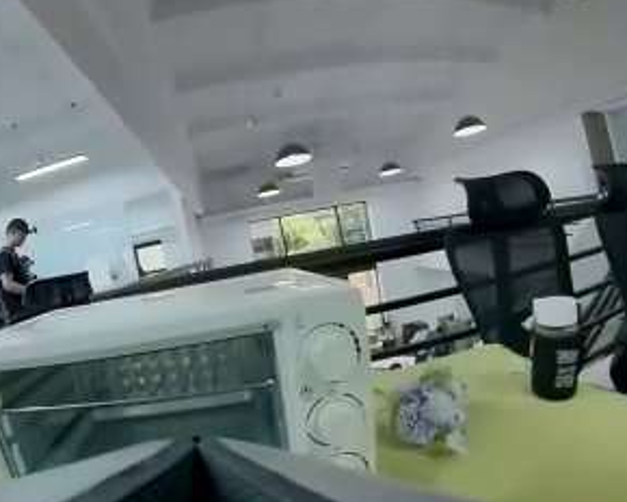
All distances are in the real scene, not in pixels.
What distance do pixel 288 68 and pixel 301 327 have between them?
15.745ft

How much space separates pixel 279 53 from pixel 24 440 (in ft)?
15.314

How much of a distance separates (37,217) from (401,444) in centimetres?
644.6

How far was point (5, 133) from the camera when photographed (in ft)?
10.613

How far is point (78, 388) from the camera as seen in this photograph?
0.429 meters

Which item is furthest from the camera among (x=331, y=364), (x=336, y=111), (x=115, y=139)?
(x=336, y=111)

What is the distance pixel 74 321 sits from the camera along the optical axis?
0.944 feet

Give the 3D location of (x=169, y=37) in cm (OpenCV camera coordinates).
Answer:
(-144.5, -248.0, 314.5)

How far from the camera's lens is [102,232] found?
4892 millimetres

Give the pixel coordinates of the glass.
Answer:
(130, 397)

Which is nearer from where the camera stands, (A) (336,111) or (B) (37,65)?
(B) (37,65)

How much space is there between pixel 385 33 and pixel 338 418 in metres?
4.944

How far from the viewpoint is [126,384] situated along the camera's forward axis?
1.542 ft

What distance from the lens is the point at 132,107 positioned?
2.008 meters

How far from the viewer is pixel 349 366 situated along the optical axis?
0.942ft

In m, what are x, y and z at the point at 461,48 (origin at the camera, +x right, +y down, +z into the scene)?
(2.346, -2.938, 4.651)

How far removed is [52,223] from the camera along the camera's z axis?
4569 millimetres

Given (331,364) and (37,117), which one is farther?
(37,117)
